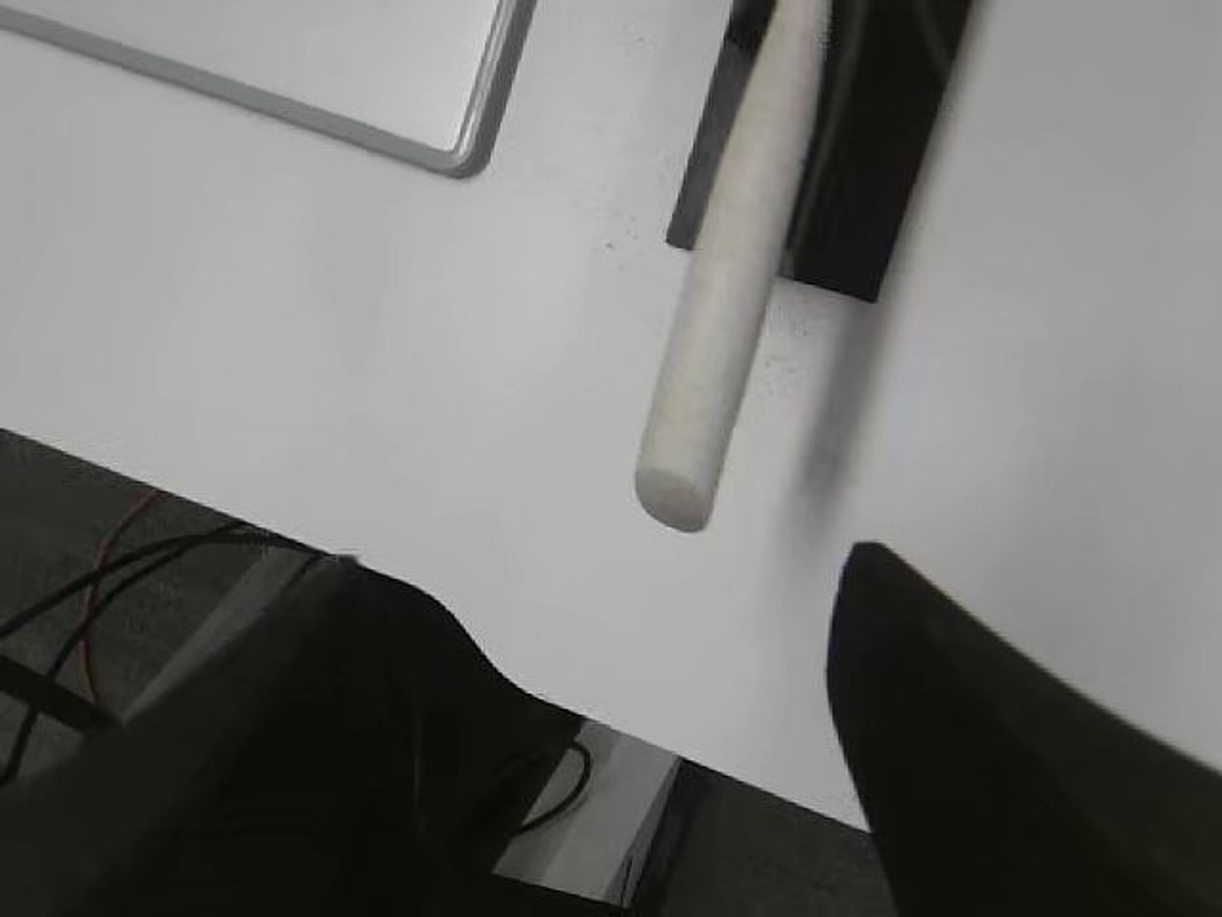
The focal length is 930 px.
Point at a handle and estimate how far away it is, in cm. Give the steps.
Position in the image: (739, 247)
Endpoints: (693, 249), (776, 271)
Span in the image = √((776 - 693)² + (271 - 249)²) = 86 px
Physical span ≈ 1.9 cm
Distance from the camera = focal length × physical span / span in the image = 930 × 1.9 / 86 = 20.5 cm
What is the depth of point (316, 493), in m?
0.39
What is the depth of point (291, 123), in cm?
37.2
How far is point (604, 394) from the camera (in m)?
0.36
